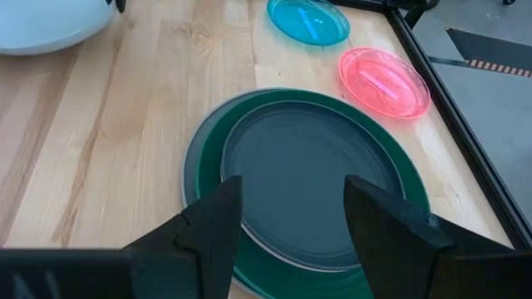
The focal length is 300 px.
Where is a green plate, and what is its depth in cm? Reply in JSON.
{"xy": [278, 279], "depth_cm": 24.5}
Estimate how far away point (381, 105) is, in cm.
46.3
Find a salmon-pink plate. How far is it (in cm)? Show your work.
Location: (383, 82)
Endpoints: (340, 61), (428, 105)
Apparent size = sqrt((428 - 340)**2 + (105 - 61)**2) = 98 px
True size ~ 15.7 cm
Distance = focal length * true size / apparent size = 300 * 15.7 / 98 = 48.1 cm
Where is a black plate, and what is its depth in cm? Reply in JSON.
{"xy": [297, 145], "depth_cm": 34.9}
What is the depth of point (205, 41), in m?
0.46
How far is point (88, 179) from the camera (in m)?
0.29
